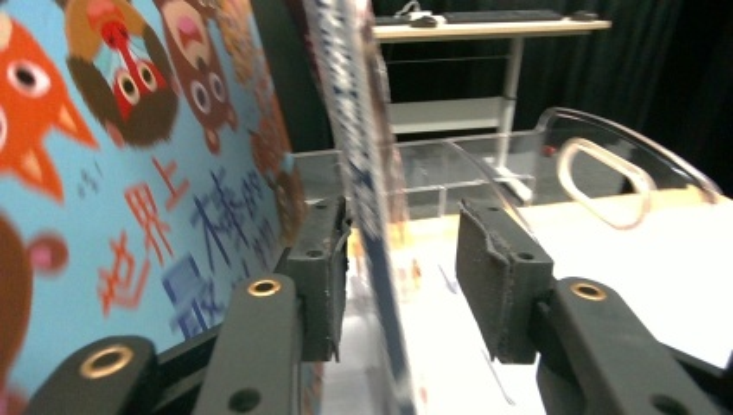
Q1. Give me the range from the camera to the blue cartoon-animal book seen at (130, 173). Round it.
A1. About 4 inches.

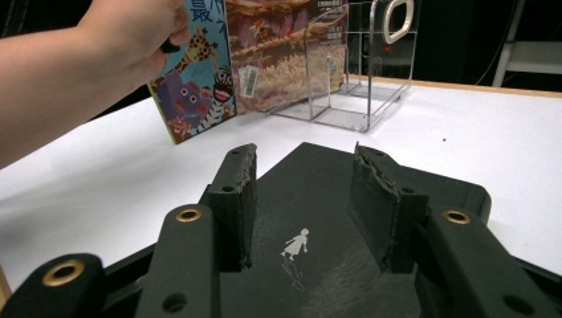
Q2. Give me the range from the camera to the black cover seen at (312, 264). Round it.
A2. About 6 inches.

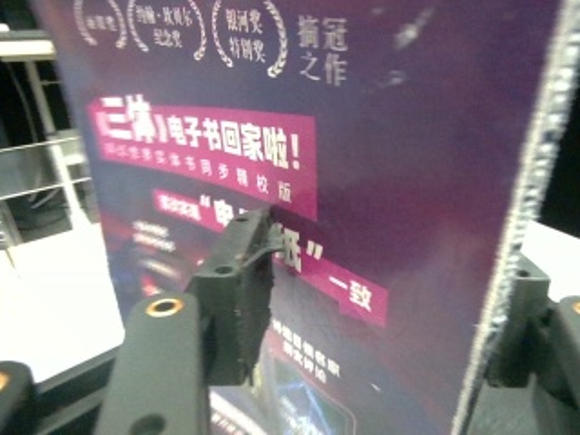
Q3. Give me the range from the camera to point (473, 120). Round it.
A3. About 3 inches.

